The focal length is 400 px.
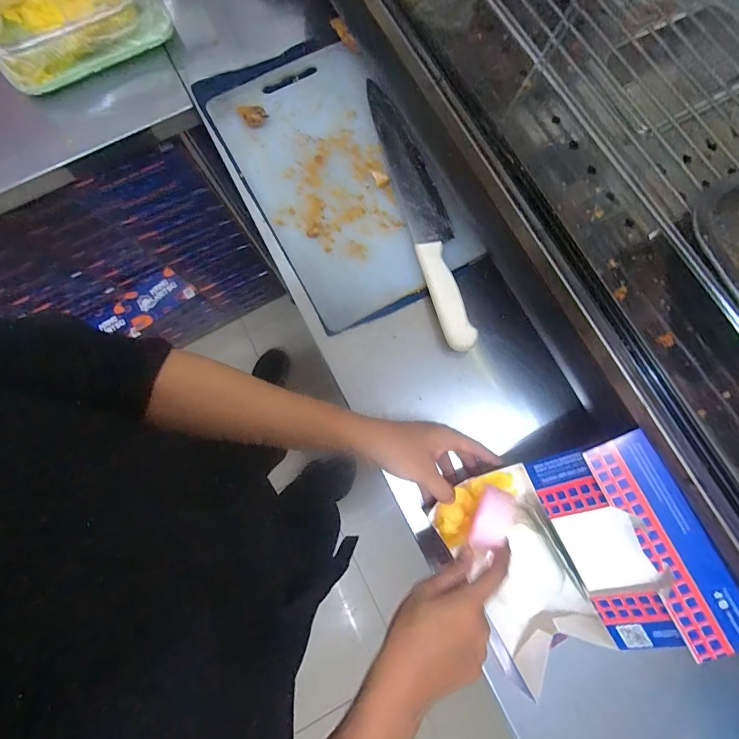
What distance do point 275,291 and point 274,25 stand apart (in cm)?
62.7

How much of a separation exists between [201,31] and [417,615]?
1.196 metres

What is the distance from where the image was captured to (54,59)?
0.475m

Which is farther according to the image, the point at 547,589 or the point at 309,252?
the point at 309,252

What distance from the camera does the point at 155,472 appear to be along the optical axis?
54.3 centimetres

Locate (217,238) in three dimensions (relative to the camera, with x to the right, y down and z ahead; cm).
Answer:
(-31.1, -27.1, 81.9)

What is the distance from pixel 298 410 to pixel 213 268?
0.743m

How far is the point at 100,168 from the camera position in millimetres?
549

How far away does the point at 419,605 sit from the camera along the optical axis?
32.2 cm

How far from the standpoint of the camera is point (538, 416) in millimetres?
428

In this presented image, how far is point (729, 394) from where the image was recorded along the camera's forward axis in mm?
377

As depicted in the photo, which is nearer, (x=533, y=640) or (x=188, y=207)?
(x=533, y=640)

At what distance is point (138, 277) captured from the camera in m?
0.992

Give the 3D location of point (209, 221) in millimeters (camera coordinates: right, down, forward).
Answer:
(-306, -287, 764)

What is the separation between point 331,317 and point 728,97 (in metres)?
0.445

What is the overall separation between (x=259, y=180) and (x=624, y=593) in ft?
1.851

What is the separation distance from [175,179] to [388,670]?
0.694m

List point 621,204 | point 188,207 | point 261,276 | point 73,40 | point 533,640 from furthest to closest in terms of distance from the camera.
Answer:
point 261,276
point 188,207
point 73,40
point 533,640
point 621,204

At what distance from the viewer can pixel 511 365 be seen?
0.450 metres

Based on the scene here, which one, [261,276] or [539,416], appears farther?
[261,276]

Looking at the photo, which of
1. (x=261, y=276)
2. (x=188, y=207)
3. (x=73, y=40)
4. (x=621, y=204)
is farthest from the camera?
(x=261, y=276)

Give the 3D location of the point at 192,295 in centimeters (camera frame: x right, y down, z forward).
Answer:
(-44.1, -18.9, 101.0)

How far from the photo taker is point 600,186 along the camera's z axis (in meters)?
0.339
